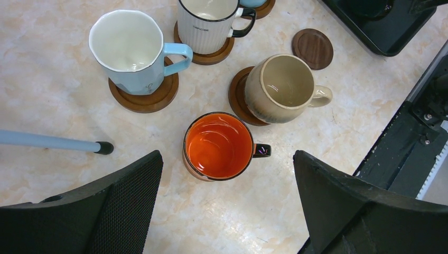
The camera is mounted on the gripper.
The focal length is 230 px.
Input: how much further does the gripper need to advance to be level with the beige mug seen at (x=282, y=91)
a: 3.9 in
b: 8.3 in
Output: b
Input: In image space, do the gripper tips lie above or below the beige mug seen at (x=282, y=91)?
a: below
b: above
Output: a
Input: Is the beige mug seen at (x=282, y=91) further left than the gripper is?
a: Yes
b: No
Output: b
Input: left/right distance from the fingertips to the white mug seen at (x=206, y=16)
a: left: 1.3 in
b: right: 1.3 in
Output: a
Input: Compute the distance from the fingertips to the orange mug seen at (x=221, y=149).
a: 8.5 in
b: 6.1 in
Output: a
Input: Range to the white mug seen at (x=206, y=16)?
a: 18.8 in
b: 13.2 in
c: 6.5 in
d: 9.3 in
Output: b
